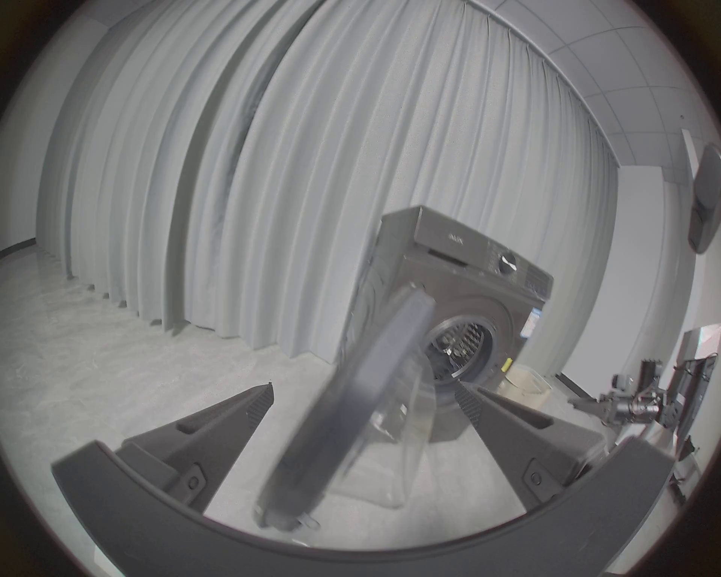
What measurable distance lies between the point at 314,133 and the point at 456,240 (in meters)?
0.776

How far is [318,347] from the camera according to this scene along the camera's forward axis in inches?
41.88

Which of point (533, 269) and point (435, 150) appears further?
point (435, 150)

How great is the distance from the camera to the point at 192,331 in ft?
2.909

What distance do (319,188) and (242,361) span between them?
0.911 m

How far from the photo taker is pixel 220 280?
82.8 centimetres

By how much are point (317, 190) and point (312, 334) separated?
0.739m

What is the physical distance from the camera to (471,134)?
79.9 centimetres

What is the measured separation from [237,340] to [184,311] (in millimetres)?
339

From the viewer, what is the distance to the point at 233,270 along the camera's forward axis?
2.765 ft

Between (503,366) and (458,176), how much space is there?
2.991ft

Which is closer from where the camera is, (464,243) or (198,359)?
(464,243)

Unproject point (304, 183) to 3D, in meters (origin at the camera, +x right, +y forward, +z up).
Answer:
(-0.250, 0.811, 0.476)

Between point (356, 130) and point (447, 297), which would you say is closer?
point (447, 297)

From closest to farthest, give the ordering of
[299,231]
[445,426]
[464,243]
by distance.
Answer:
[464,243], [445,426], [299,231]

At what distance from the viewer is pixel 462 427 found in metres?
0.678

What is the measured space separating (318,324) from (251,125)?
3.368 ft

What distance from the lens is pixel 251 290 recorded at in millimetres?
876

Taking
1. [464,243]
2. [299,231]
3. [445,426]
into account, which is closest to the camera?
[464,243]

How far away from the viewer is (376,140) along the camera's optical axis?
2.514 feet

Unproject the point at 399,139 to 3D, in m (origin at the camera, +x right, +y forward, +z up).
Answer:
(0.188, 0.770, 0.694)

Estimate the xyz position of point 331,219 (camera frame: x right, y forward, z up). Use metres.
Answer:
(-0.129, 0.856, 0.312)

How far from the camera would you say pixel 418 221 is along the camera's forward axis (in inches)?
16.29
